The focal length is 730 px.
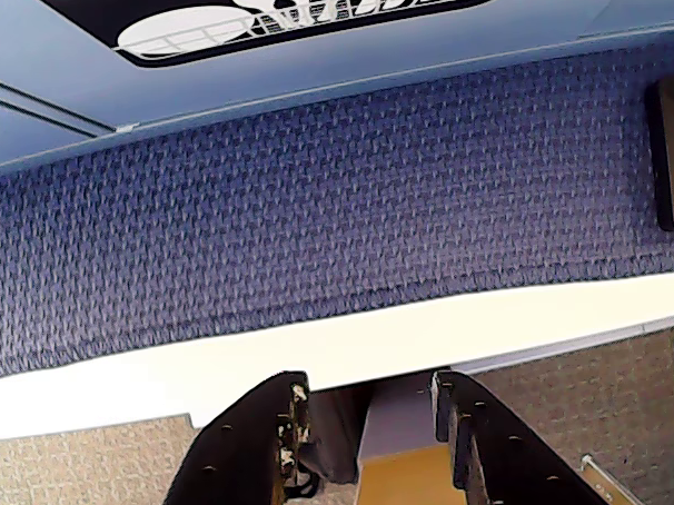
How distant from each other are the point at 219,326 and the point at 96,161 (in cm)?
11.0

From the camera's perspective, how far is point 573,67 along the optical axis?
0.37m

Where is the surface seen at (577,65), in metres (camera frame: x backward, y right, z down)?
(-0.368, 0.125, -0.098)

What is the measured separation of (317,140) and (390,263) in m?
0.07

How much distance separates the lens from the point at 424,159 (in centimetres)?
37.8

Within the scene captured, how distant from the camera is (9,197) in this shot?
394 millimetres

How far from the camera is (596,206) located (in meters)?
0.38

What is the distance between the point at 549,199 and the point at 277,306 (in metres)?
0.15

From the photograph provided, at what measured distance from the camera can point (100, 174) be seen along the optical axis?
1.275 feet

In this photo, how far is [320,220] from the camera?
0.39 meters

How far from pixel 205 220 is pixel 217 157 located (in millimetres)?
34

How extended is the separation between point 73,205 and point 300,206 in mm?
124

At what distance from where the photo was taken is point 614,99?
14.49 inches

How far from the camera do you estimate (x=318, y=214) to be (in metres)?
0.38

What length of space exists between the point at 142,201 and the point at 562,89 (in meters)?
0.23

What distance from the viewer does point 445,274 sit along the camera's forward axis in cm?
38.5

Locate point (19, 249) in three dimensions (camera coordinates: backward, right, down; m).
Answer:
(-0.397, -0.175, -0.002)

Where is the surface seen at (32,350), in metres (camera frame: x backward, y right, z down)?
(-0.405, -0.171, 0.055)
